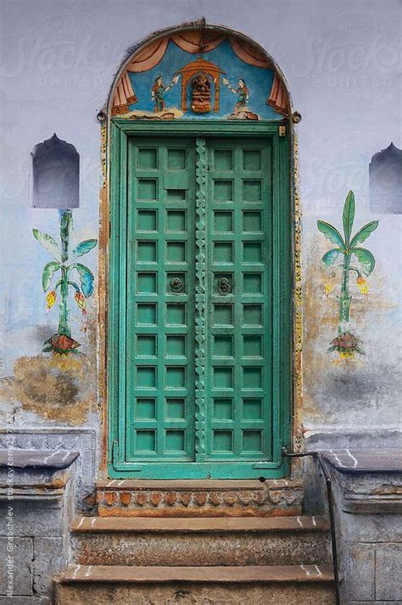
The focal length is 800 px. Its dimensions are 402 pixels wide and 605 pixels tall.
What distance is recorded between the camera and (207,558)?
19.1 feet

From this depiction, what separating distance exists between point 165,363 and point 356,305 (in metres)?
1.58

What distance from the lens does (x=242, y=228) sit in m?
6.47

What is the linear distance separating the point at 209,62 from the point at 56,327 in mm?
2462

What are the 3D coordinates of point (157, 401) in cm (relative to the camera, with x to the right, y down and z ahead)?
(-35, 79, 639)

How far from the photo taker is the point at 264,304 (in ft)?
21.1

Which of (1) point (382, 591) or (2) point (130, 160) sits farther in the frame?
(2) point (130, 160)

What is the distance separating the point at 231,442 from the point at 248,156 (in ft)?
7.61

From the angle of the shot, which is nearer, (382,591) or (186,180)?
(382,591)

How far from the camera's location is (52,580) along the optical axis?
5.51m

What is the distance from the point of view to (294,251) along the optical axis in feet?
20.6

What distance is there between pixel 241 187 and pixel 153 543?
2843 mm

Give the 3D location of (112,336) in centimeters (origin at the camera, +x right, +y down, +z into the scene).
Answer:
(-70, 27, 634)

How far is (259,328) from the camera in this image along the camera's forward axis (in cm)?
643

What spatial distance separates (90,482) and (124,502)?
303 mm

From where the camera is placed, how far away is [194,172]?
254 inches

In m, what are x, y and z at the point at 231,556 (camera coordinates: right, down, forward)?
(0.23, 1.85, 5.83)

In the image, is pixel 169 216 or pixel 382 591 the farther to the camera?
pixel 169 216

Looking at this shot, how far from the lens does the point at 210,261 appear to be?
254 inches

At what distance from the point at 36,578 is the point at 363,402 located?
2.76m

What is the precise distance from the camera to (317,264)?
6.30 metres
